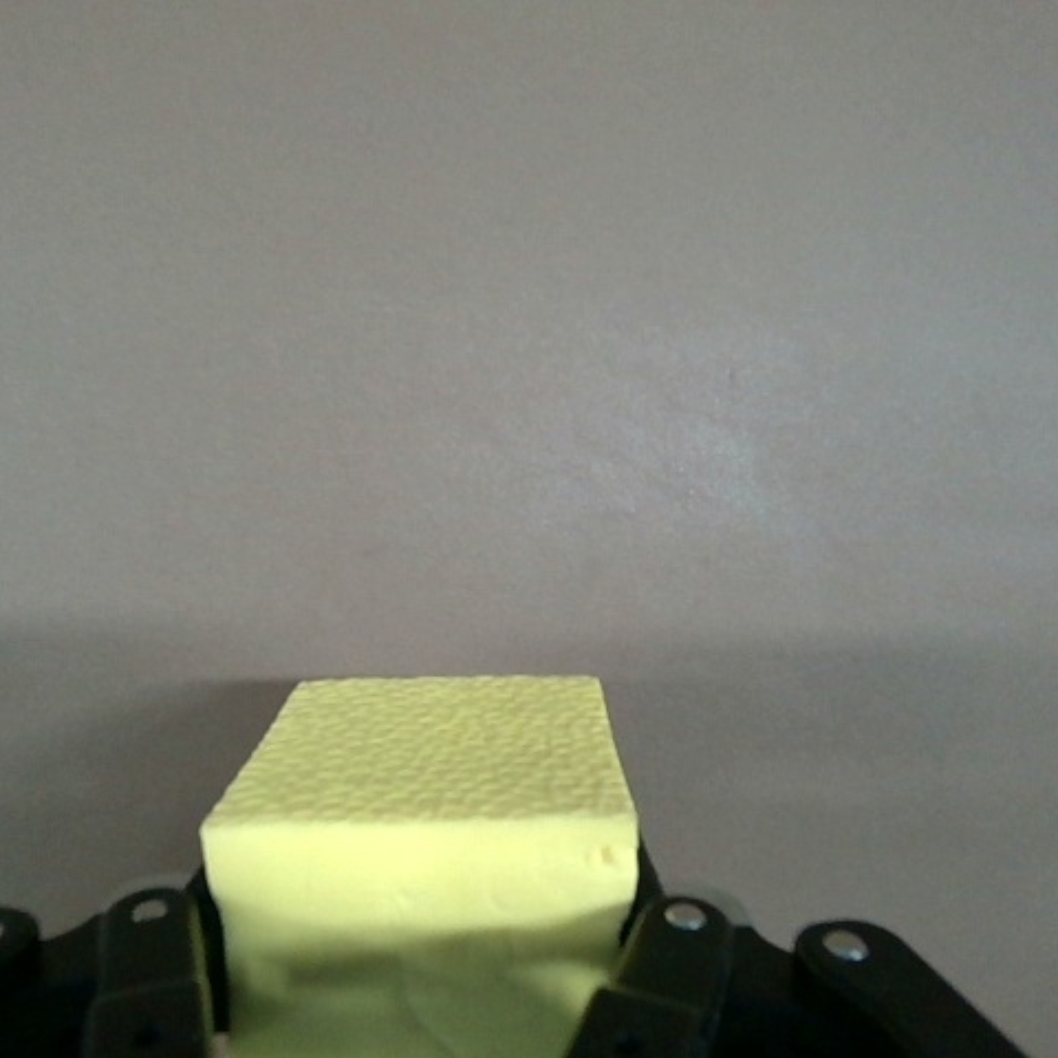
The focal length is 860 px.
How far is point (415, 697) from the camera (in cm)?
15.6
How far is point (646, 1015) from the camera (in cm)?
8.8
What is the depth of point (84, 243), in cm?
21.0
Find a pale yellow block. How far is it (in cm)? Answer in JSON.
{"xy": [422, 847], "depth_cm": 11.1}
